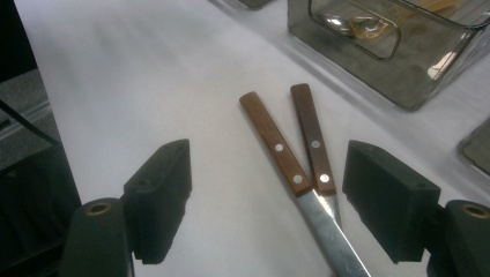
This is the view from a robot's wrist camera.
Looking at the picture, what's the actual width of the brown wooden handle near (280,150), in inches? 0.5 inches
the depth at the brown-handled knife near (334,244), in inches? 5.9 inches
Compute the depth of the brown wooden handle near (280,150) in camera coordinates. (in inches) 7.2 inches
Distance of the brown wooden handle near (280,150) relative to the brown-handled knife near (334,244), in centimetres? 7.0 centimetres
